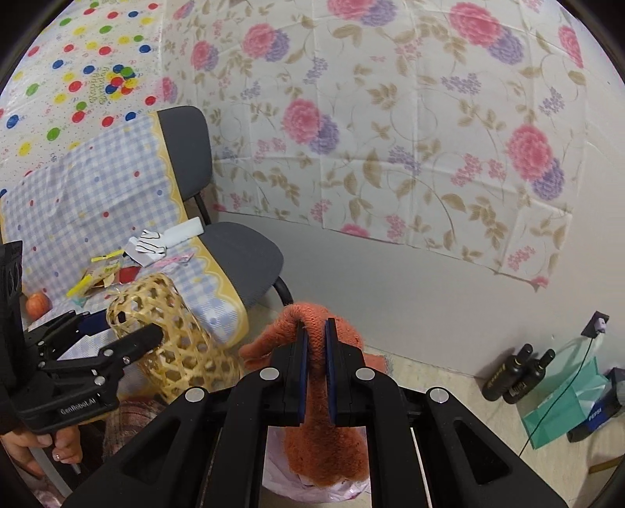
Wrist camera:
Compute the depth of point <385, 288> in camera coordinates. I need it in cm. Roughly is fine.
62 centimetres
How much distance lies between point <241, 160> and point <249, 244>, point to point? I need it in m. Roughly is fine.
0.34 metres
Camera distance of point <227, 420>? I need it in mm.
50 millimetres
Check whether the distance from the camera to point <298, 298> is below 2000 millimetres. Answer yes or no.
Yes
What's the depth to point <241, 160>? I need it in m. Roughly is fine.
0.63 metres
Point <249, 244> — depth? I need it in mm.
445 millimetres
